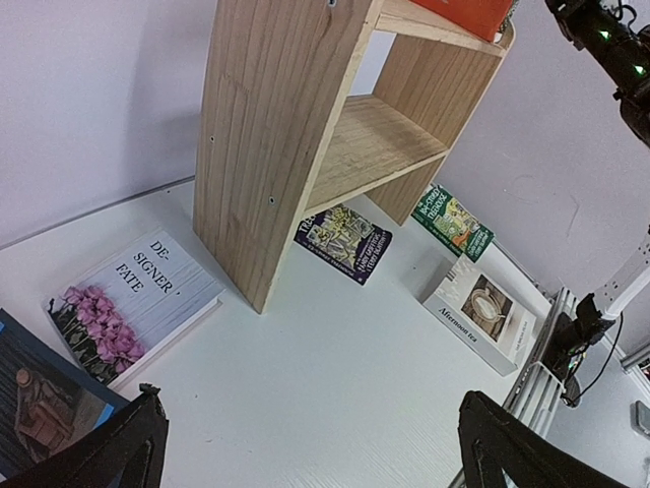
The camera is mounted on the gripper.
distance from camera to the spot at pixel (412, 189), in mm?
about 682 mm
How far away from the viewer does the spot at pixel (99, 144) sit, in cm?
about 47.9 cm
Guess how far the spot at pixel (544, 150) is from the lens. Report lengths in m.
about 0.687 m
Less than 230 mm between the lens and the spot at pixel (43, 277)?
nope
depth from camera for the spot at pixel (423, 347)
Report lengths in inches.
about 21.7 in
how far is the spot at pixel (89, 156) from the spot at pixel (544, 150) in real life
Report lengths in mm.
about 947 mm
